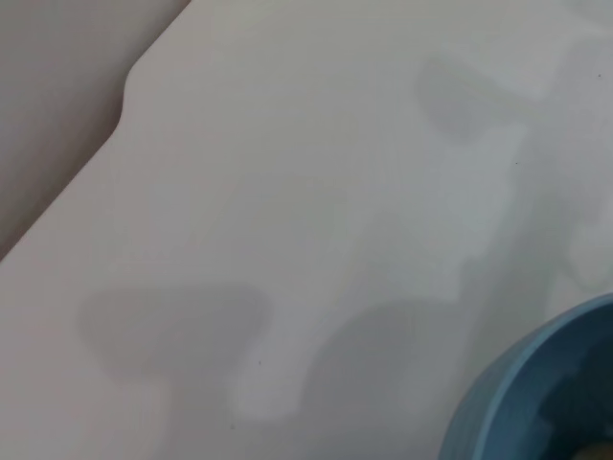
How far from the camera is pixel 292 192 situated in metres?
0.39

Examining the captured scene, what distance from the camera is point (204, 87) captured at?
430 mm

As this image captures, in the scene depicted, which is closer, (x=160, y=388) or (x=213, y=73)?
(x=160, y=388)

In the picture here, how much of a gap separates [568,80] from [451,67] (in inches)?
3.29

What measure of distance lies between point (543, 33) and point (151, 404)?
0.38 metres

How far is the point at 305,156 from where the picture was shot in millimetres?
402

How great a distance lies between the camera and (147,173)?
1.311ft

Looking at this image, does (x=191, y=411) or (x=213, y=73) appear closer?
(x=191, y=411)

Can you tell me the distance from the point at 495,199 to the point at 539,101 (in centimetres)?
9.1

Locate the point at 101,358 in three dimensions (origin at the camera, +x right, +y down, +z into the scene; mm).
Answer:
(-116, 74, 344)

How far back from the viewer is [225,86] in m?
0.43

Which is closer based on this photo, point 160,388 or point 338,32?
point 160,388

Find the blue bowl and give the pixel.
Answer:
(536, 393)

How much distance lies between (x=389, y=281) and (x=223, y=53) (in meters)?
0.22

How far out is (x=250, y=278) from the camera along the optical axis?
0.36m

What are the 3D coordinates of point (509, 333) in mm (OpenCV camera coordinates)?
(122, 59, 344)

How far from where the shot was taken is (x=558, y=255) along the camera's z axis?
36.6cm

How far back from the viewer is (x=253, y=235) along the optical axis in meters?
0.38
